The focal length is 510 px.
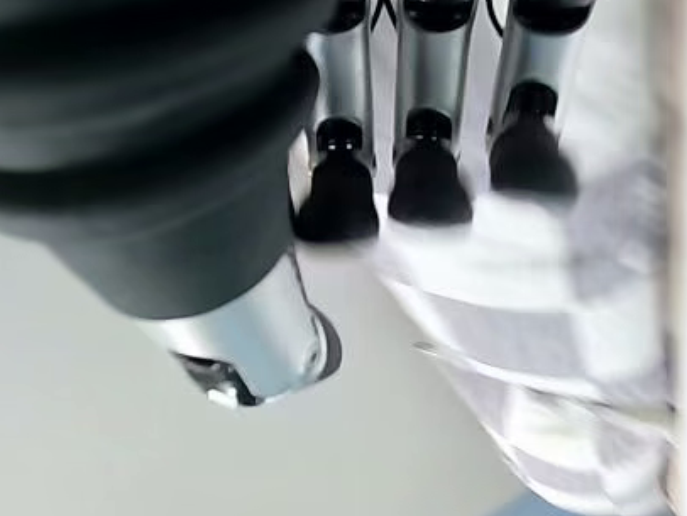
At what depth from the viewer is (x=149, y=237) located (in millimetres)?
71

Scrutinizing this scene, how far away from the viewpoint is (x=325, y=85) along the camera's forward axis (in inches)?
5.13

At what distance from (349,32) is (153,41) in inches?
3.22

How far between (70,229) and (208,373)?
2.52 inches

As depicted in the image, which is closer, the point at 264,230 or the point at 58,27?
the point at 58,27

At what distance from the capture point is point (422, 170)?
0.137m

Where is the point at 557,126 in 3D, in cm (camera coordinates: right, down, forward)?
(5.5, -3.4, 12.6)

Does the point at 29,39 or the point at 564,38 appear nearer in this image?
the point at 29,39

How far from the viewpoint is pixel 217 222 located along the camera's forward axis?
72 mm

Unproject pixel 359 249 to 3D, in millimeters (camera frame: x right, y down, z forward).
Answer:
(5, -2, 144)

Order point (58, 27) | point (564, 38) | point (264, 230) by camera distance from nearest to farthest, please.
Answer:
point (58, 27), point (264, 230), point (564, 38)

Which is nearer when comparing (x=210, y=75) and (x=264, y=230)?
(x=210, y=75)

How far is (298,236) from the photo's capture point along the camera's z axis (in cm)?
14.7

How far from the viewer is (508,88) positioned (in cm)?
12.6

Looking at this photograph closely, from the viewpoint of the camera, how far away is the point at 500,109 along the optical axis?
13.1cm

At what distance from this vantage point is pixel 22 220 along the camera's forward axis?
0.064m

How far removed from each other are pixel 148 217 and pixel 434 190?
85 millimetres

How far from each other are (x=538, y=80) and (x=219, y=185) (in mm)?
90

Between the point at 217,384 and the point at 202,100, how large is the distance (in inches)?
3.56

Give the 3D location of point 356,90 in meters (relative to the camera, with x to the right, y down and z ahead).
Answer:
(0.003, -0.044, 0.133)

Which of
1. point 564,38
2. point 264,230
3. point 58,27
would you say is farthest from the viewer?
point 564,38

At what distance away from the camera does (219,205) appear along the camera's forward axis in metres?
0.070

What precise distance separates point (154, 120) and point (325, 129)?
0.277 feet
